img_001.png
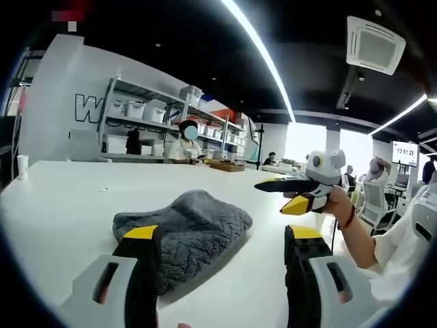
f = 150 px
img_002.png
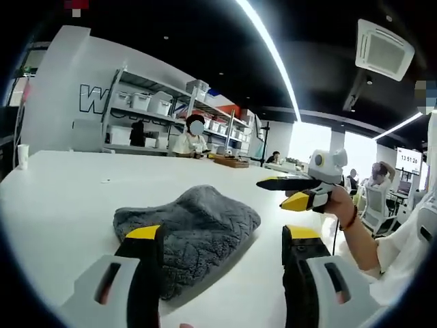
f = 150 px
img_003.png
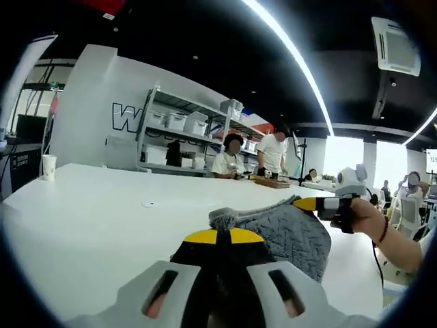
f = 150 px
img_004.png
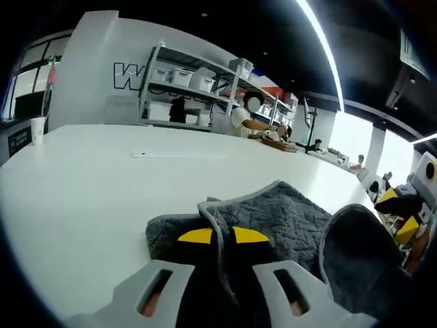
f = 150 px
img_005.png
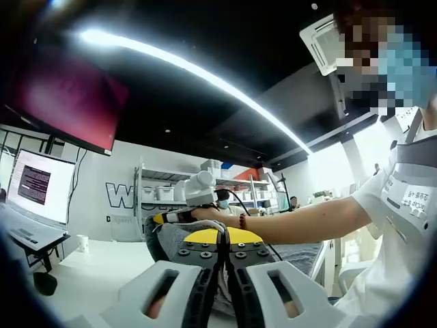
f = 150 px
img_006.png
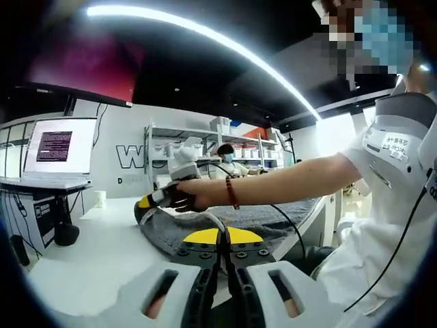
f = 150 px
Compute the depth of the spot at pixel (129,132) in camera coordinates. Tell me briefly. Somewhere near 8.1 ft.
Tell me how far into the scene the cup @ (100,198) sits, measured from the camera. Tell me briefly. About 1.7 ft from the camera.
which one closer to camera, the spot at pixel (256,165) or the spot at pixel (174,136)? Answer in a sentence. Pretty sure it's the spot at pixel (174,136).
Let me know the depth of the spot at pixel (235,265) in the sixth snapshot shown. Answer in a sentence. I'd estimate 0.2 ft.
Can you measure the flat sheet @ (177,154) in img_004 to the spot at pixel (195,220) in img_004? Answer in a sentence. It's about 0.9 ft.
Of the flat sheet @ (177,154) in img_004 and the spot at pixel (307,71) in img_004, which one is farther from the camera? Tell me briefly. the spot at pixel (307,71) in img_004
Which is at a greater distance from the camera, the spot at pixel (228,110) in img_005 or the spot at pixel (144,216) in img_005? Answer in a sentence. The spot at pixel (228,110) in img_005 is further.
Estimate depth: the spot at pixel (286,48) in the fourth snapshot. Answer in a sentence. The depth is 6.9 ft.
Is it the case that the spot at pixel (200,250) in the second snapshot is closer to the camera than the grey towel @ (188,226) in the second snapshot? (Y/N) Y
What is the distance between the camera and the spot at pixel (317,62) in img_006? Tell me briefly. About 6.9 ft.
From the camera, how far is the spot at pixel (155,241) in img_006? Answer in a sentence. Its depth is about 0.7 ft.
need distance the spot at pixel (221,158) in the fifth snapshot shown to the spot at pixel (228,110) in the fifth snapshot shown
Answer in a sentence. It's about 5.7 ft.
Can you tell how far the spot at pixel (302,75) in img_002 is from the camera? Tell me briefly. Close to 8.4 ft.
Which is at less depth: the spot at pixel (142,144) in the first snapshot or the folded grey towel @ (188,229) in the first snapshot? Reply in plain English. The folded grey towel @ (188,229) in the first snapshot, I think.
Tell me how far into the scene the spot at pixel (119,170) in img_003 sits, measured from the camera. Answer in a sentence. It's 2.5 ft away.
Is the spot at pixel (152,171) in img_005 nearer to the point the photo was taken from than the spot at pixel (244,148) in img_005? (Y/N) Y
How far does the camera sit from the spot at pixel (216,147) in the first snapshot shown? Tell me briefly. 14.1 ft, roughly.
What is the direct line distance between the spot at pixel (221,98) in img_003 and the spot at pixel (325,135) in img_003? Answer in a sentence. They're about 14.0 ft apart.
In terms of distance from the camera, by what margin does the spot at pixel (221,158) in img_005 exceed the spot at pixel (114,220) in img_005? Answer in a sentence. Depth difference is 9.6 ft.
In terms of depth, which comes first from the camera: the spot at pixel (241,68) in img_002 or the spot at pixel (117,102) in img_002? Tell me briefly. The spot at pixel (117,102) in img_002.
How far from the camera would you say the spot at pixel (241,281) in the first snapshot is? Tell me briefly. Somewhere near 0.5 ft.
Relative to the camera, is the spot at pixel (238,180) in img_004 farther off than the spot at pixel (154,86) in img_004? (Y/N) N
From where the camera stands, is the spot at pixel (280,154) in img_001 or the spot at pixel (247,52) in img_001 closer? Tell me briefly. Closer: the spot at pixel (247,52) in img_001
